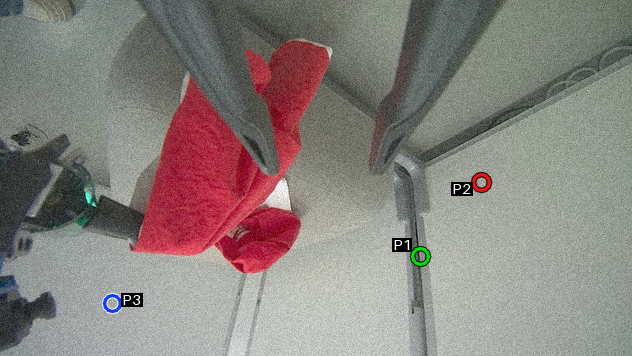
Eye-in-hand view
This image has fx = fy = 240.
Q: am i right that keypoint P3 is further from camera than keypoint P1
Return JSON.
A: {"result": true}
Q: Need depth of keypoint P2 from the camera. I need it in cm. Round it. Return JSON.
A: {"result_cm": 60}
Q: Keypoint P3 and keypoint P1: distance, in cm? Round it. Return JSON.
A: {"result_cm": 124}
